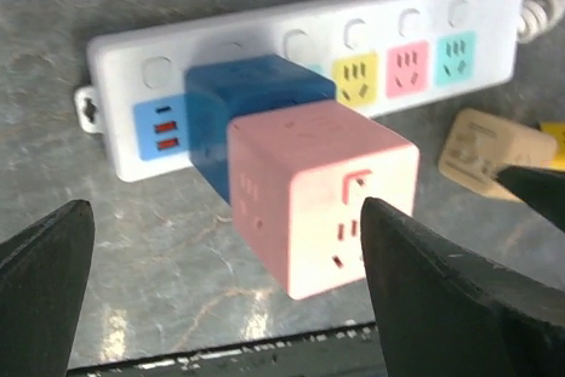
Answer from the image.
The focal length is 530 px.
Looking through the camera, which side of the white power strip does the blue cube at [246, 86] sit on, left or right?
left
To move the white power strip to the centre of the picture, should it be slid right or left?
left
